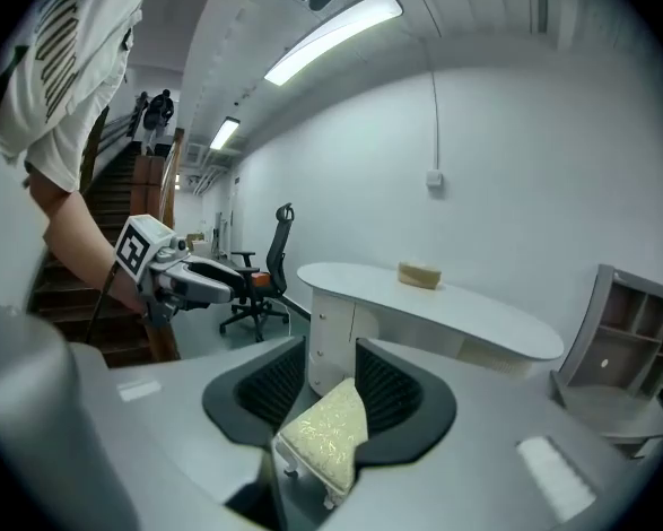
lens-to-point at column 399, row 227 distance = 109.4 centimeters
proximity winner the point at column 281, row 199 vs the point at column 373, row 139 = the point at column 373, row 139
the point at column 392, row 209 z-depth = 111.3 centimeters
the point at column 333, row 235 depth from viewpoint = 150.1 centimeters
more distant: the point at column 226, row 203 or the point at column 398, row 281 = the point at column 226, row 203
